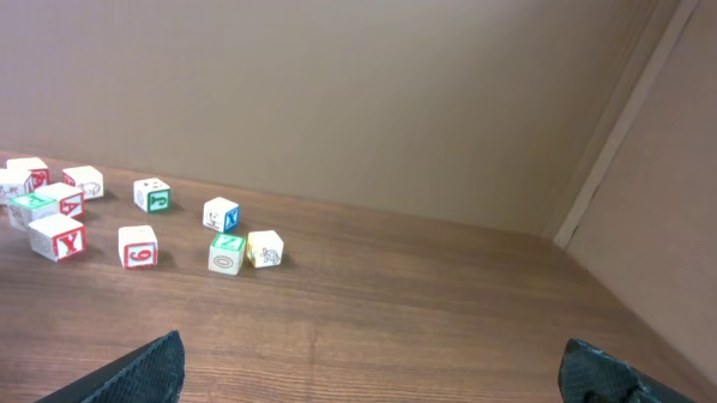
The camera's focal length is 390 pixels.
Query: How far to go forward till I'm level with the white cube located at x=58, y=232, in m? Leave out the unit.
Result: 0.243
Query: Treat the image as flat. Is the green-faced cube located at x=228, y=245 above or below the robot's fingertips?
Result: above
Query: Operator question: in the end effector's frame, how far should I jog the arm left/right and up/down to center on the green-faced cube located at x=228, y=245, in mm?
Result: 152 to the left, then 125 down
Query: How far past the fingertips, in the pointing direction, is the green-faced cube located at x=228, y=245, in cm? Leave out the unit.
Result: 28.1
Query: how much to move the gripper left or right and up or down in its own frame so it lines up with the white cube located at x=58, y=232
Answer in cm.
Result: 29.2 to the left, then 9.1 down
